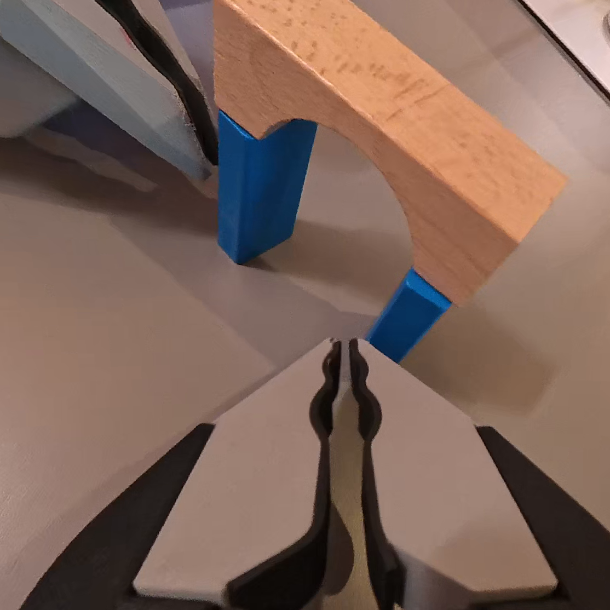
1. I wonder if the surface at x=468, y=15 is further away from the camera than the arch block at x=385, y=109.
Yes.
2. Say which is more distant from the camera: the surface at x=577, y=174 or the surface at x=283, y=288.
Looking at the surface at x=577, y=174 and the surface at x=283, y=288, the one further back is the surface at x=577, y=174.
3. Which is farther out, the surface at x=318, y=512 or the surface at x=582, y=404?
Of the surface at x=318, y=512 and the surface at x=582, y=404, the more remote from the camera is the surface at x=582, y=404.
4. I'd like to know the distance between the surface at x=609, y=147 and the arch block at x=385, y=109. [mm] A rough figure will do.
Measured in 3D, the distance from the surface at x=609, y=147 to the arch block at x=385, y=109 is 250 millimeters.
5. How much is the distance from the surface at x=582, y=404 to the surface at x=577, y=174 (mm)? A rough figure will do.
The surface at x=582, y=404 and the surface at x=577, y=174 sit about 147 millimeters from each other.
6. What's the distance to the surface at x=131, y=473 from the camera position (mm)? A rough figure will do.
The distance between the lens and the surface at x=131, y=473 is 141 millimeters.
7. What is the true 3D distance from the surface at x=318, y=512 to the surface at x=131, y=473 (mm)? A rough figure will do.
The direct distance between the surface at x=318, y=512 and the surface at x=131, y=473 works out to 93 millimeters.
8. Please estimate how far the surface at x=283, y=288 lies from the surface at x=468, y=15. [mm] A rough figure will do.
From the surface at x=283, y=288 to the surface at x=468, y=15 it is 251 millimeters.
